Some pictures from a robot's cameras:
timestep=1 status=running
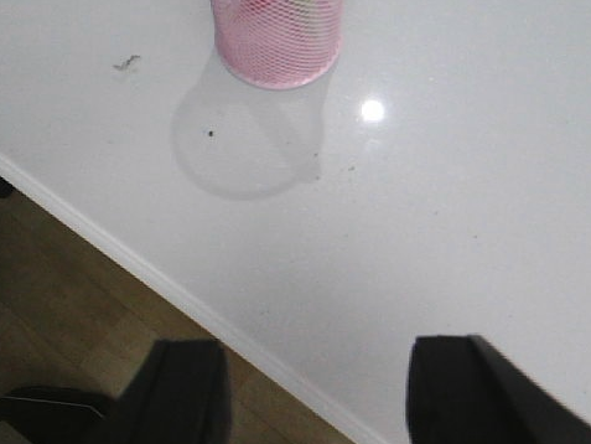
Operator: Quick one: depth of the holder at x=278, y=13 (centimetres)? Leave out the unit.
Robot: 32.2
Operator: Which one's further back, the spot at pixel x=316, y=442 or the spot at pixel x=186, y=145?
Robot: spot at pixel x=316, y=442
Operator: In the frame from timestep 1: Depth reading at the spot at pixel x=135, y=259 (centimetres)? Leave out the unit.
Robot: 34.3
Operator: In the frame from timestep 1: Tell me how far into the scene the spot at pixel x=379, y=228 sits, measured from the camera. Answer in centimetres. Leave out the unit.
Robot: 35.0
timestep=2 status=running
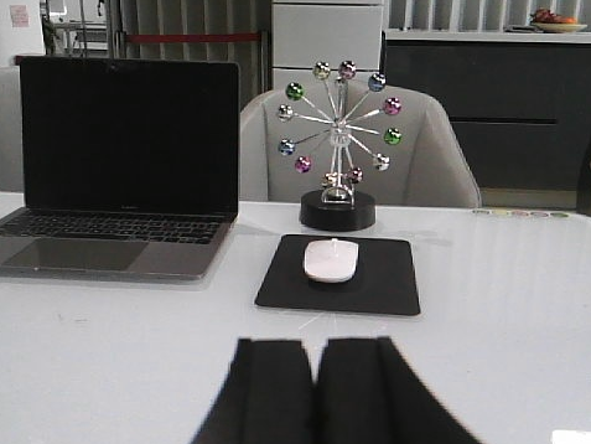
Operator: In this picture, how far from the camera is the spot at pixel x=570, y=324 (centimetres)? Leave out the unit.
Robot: 57.5
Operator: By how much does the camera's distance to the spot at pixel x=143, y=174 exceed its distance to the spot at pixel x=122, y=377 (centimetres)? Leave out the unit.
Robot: 34.9
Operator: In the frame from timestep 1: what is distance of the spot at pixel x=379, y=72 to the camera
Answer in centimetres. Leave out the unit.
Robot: 39.0
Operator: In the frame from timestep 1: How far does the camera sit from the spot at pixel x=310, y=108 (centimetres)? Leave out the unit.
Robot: 38.0
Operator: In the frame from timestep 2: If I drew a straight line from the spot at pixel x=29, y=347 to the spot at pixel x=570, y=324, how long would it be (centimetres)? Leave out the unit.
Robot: 48.7
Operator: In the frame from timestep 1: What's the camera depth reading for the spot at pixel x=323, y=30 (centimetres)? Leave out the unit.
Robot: 34.9
